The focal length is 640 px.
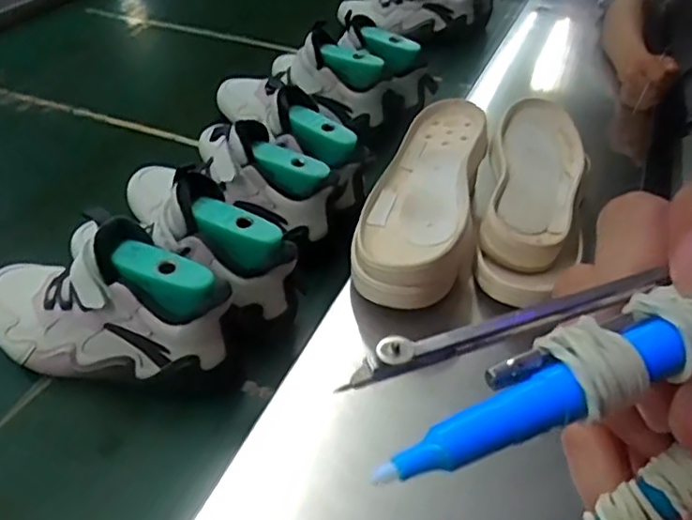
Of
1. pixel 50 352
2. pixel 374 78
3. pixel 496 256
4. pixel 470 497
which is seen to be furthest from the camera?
pixel 374 78

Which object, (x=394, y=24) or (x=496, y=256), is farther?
(x=394, y=24)

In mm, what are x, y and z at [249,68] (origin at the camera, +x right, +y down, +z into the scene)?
(-132, -263, 874)

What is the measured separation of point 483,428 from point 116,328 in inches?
16.17

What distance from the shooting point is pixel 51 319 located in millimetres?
492

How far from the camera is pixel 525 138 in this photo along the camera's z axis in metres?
0.628

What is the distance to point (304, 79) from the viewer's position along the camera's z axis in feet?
2.448

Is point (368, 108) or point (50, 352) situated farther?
point (368, 108)

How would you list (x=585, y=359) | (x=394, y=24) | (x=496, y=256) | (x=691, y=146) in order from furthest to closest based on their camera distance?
1. (x=394, y=24)
2. (x=691, y=146)
3. (x=496, y=256)
4. (x=585, y=359)

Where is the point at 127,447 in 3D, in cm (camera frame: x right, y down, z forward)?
(-15.6, 13.4, 45.4)

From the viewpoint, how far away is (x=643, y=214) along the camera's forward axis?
13.8 centimetres

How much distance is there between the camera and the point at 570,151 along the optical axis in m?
0.639

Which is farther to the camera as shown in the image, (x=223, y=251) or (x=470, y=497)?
(x=223, y=251)

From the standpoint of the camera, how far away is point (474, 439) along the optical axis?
0.328 ft

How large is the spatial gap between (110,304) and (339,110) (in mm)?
399

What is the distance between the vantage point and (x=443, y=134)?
2.098ft

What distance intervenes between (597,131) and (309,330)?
528 mm

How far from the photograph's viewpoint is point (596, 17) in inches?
39.99

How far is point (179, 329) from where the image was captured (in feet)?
1.487

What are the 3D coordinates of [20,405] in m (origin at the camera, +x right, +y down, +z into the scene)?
(-0.246, 0.109, 0.479)

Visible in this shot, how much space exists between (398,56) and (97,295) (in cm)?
47.4

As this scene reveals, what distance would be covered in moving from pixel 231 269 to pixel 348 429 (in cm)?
15.3

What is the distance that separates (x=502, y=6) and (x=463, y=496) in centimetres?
81.4
